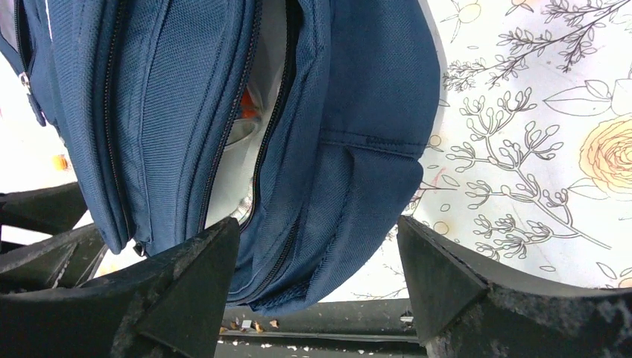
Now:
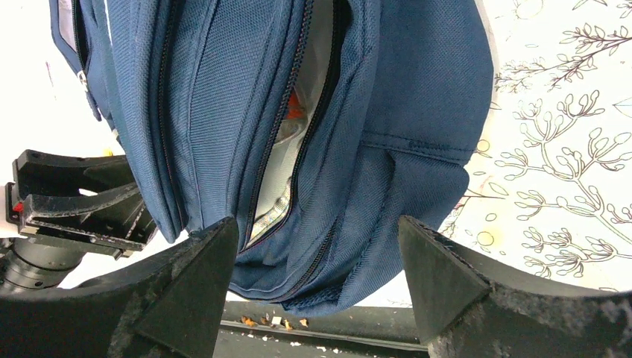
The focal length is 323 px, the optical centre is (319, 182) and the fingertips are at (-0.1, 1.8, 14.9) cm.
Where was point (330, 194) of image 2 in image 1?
[292, 192]
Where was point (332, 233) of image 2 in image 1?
[295, 229]
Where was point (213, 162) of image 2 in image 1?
[164, 166]
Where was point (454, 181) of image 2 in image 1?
[410, 175]
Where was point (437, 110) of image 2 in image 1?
[390, 107]
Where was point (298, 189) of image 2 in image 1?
[260, 189]
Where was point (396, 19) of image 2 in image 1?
[349, 21]
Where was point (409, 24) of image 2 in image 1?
[360, 26]
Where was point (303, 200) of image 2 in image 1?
[266, 199]
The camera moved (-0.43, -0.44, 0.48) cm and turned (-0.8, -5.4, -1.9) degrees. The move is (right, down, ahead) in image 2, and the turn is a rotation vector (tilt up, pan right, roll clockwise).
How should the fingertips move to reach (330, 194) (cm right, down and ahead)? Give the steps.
Same point in image 1: (292, 192)
Lens distortion: small
Corrected for the turn = (292, 192) rotated by (0.8, 5.4, 1.9) degrees = (322, 187)
Disparity in x = 322 − 330 = -8 px, too small to triangulate
Depth ≈ 16.0 cm
Right of the camera = (x − centre x) × depth / focal length = (330 − 319) × 16.0 / 323 = 0.5 cm
Down from the camera = (y − centre y) × depth / focal length = (194 − 182) × 16.0 / 323 = 0.6 cm
Offset = (right, down, depth) − fingertips = (0.5, 0.6, 16.0) − (-0.1, 1.8, 14.9) = (0.6, -1.2, 1.1) cm
Between the fingers? no
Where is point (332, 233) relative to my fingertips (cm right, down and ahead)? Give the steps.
Same point in image 1: (295, 229)
Lens distortion: small
Corrected for the turn = (295, 229) rotated by (0.8, 5.4, 1.9) degrees = (324, 224)
Disparity in y = 224 − 233 = -9 px, too small to triangulate
Depth ≈ 17.0 cm
Right of the camera = (x − centre x) × depth / focal length = (332 − 319) × 17.0 / 323 = 0.7 cm
Down from the camera = (y − centre y) × depth / focal length = (233 − 182) × 17.0 / 323 = 2.7 cm
Offset = (right, down, depth) − fingertips = (0.7, 2.7, 17.0) − (-0.1, 1.8, 14.9) = (0.8, 0.9, 2.1) cm
Between the fingers? no
